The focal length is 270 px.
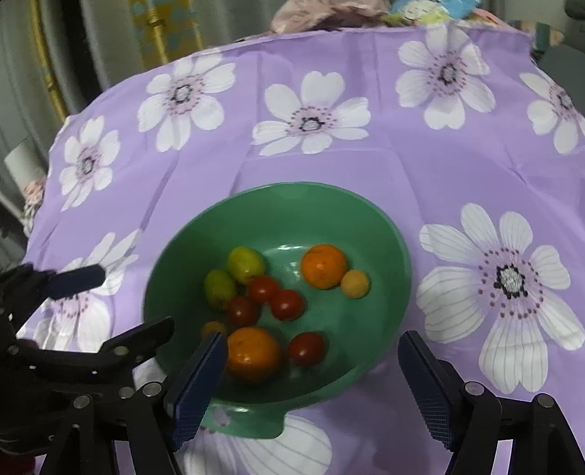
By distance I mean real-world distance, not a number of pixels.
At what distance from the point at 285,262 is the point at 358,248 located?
3.11 inches

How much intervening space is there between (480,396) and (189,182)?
49.4 cm

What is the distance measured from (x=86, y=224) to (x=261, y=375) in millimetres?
512

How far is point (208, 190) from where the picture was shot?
1.368ft

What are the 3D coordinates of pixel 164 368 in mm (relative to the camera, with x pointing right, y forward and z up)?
(-85, 148, -82)

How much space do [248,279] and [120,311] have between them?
0.577 ft

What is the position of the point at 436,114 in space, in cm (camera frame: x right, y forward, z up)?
(29.7, 47.8, 27.1)

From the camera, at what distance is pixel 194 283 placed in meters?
0.25

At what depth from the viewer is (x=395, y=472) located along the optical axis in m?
0.13

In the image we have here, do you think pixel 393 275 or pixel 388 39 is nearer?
pixel 393 275

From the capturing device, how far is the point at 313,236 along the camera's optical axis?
27.8cm

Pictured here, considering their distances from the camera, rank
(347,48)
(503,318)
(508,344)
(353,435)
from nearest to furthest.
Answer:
(353,435), (508,344), (503,318), (347,48)

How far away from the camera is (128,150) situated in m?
0.56

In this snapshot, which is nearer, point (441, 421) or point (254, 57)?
point (441, 421)

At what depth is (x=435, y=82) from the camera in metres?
0.44

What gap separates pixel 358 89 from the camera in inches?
19.96

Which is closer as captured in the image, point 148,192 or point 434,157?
point 434,157

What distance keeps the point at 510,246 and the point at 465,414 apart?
0.31 m

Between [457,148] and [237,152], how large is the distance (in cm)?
42.5

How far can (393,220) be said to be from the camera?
31.2 centimetres

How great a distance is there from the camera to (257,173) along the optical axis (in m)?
0.42

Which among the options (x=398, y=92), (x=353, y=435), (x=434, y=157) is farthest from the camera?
(x=398, y=92)

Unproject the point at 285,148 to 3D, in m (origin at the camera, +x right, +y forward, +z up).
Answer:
(-0.014, 0.476, 0.162)
